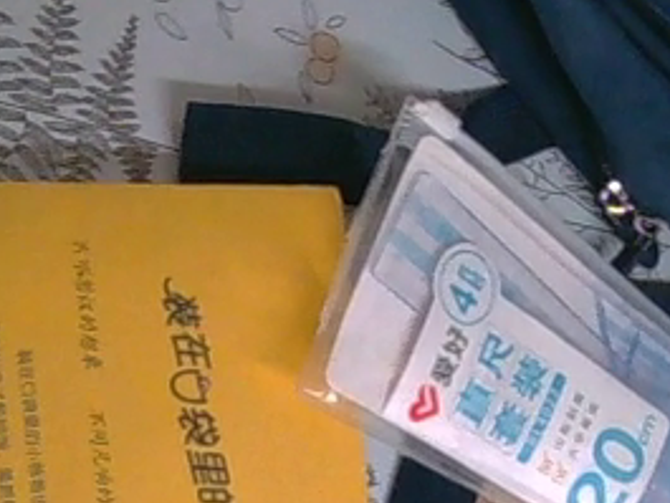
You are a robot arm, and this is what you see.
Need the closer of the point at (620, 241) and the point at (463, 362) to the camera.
It's the point at (463, 362).
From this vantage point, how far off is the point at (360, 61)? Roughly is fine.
The depth is 31cm.
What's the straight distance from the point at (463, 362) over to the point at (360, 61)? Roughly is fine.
Roughly 10cm.
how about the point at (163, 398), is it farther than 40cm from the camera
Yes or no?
no
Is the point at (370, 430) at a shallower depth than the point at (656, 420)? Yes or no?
yes
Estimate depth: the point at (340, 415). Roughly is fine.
About 26cm from the camera.
